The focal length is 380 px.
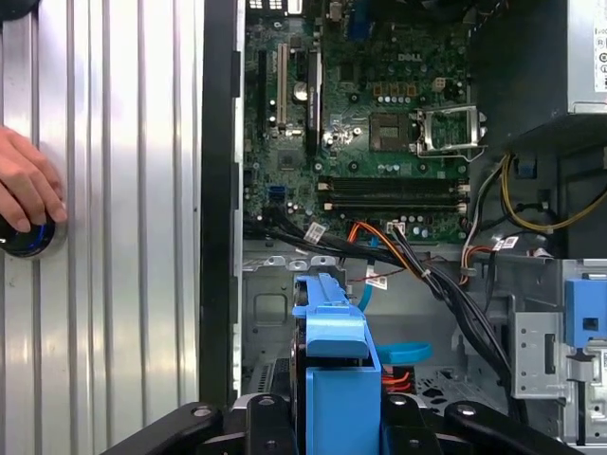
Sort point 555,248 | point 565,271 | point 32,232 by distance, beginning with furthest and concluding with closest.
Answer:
point 555,248 → point 32,232 → point 565,271

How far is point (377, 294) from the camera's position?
1.392ft

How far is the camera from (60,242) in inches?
16.21

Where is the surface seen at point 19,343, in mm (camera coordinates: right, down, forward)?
(-314, 125, 415)

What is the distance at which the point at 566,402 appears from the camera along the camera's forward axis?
266 mm

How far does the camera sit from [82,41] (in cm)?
42.3

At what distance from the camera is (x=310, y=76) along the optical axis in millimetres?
340

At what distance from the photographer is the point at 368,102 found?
41.0 centimetres

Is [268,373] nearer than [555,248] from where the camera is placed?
Yes

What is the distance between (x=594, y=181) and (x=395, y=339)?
0.858 feet

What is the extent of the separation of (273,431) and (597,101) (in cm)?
31.8

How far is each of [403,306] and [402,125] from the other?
7.91 inches

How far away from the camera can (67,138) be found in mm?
420

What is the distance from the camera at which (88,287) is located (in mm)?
420

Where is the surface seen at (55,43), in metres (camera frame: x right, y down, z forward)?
(-0.279, -0.214, 0.422)

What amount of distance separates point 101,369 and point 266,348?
0.611 ft

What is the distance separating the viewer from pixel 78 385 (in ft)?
1.365

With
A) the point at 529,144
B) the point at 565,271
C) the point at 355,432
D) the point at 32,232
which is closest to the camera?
the point at 355,432

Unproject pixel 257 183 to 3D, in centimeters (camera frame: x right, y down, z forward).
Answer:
(-4.7, -5.2, 40.4)

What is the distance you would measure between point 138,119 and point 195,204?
115 millimetres

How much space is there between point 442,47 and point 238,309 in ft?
1.180

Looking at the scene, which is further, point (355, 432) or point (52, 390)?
point (52, 390)
